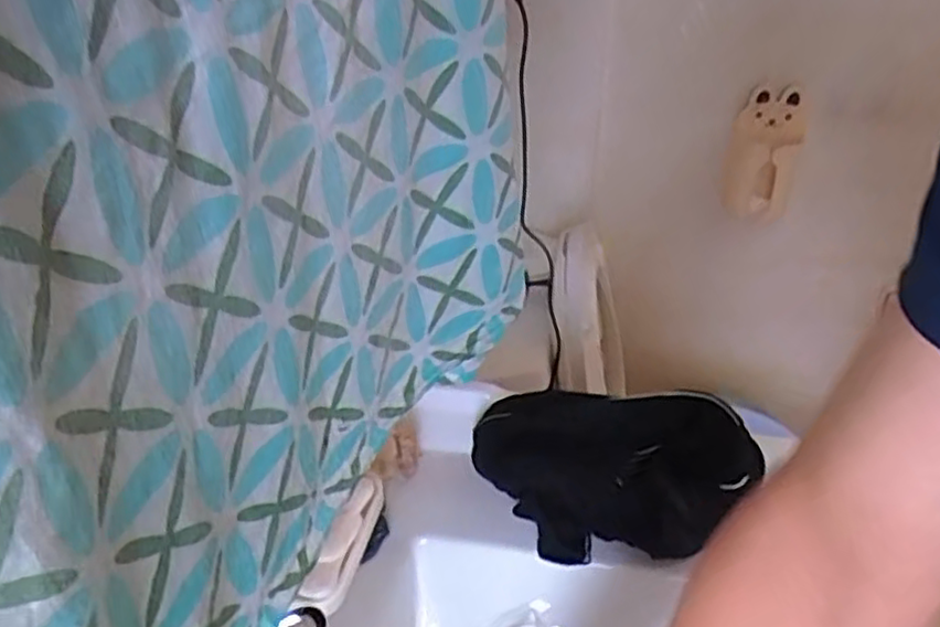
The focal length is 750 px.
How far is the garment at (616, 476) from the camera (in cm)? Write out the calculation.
Edges: (471, 460), (764, 460)
True size ≈ 27.0 cm
Size in the image = 764 - 471 = 293 px
Depth = focal length · true size / size in the image = 750 · 27.0 / 293 = 69.1 cm
